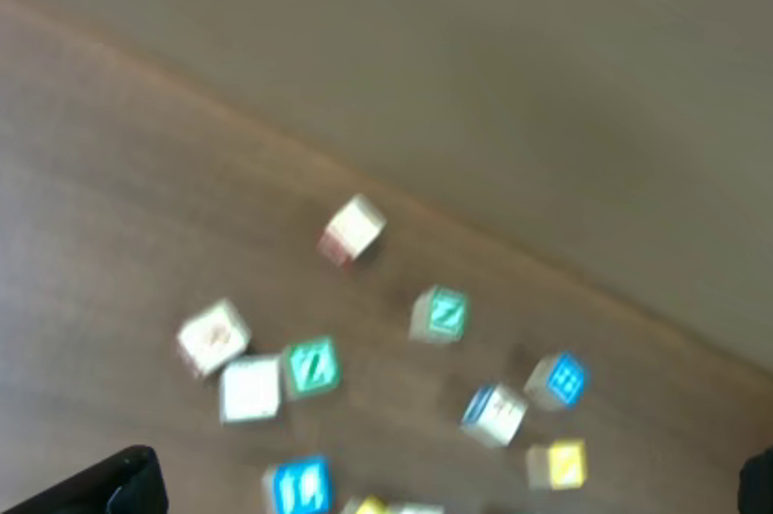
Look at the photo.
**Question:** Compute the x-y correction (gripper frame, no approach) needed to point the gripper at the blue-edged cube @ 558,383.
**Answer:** 72 mm to the right / 220 mm down

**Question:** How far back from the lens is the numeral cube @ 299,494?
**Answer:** 359 mm

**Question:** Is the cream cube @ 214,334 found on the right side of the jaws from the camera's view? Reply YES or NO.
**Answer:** NO

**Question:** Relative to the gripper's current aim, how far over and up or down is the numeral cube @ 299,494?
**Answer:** 98 mm to the left / 209 mm down

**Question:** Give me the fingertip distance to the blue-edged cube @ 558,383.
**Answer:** 388 mm

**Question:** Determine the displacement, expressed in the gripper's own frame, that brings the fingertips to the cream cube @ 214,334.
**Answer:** 150 mm to the left / 128 mm down / 237 mm forward

